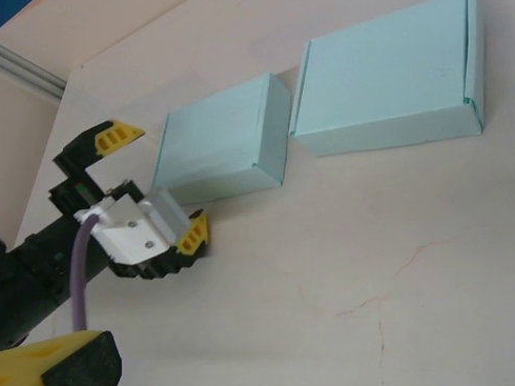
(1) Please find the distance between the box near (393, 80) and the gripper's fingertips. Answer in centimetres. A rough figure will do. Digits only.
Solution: 26
